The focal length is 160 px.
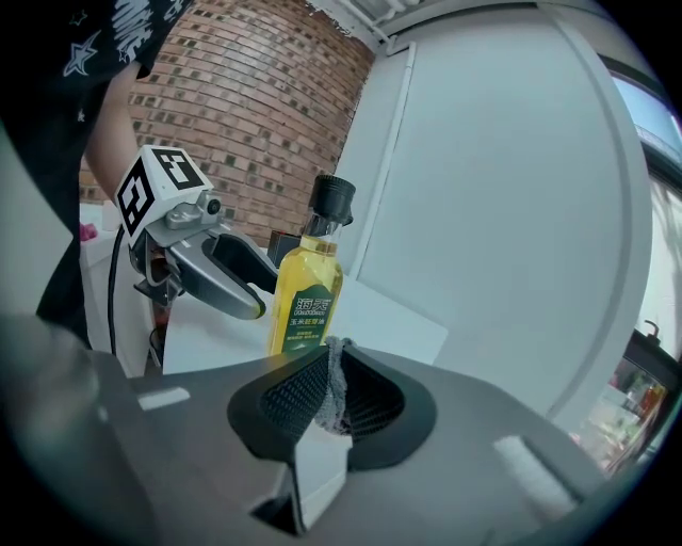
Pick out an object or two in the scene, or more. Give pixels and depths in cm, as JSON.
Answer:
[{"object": "labelled bottle", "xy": [307, 287], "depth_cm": 11.5}, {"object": "bunched grey cloth", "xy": [336, 385], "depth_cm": 9.6}]

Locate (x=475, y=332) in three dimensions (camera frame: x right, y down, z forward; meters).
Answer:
(0.394, 0.181, 0.363)

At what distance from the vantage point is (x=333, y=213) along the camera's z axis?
0.362 ft

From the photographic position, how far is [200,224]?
0.433 ft

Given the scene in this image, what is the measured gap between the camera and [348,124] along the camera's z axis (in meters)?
0.81

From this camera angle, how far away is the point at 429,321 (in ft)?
1.48

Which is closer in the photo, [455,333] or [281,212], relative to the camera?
[455,333]

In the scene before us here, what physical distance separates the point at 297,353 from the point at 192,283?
10.5cm

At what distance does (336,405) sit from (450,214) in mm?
569

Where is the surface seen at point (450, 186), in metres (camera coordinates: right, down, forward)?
(0.369, -0.279, 0.436)

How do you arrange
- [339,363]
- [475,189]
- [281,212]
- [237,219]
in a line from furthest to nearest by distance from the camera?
[281,212] > [237,219] > [475,189] > [339,363]

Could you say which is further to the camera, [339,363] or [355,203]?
[355,203]

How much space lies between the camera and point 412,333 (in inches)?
13.78

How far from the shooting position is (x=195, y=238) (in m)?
0.12

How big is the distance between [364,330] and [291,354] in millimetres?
247

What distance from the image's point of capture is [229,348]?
0.17m

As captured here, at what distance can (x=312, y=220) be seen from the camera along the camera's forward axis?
0.382ft

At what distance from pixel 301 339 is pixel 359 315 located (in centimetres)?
26.5
